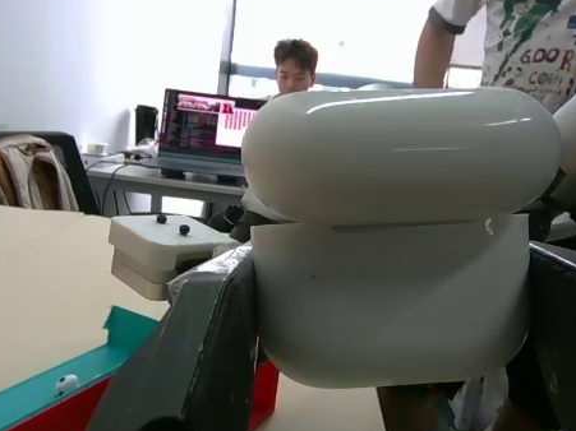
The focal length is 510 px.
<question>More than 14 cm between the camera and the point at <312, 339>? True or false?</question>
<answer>False</answer>
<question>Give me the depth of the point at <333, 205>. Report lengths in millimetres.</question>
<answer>79 mm</answer>
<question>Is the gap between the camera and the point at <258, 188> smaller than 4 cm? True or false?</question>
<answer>False</answer>
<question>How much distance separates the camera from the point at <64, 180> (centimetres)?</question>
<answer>126.2 cm</answer>
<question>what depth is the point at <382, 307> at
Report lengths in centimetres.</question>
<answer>8.6 cm</answer>
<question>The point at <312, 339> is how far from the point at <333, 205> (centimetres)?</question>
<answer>2.5 cm</answer>
